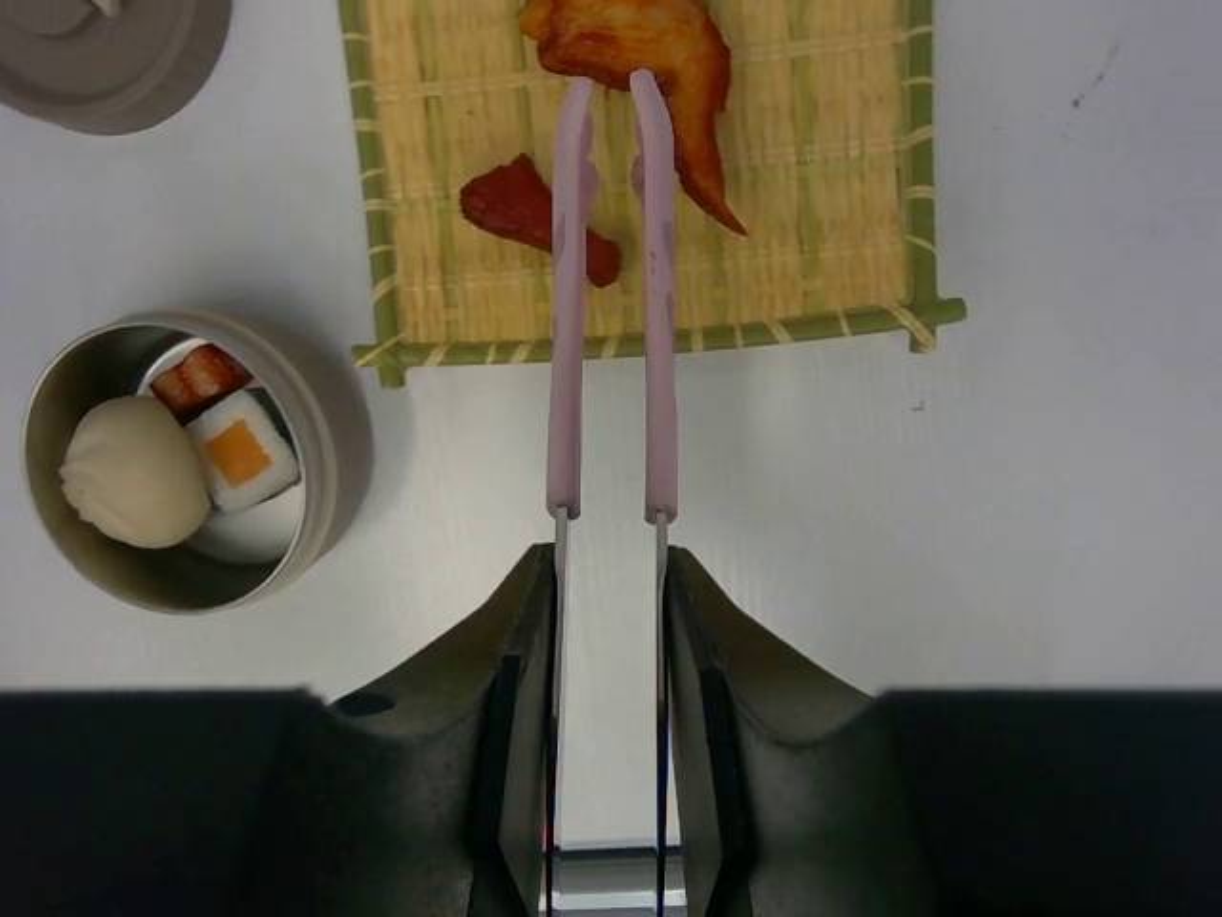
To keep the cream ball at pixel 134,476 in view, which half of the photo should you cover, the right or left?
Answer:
right
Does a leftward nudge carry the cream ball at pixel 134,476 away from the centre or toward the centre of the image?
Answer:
away from the centre
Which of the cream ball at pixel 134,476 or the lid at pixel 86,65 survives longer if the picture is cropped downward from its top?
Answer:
the cream ball
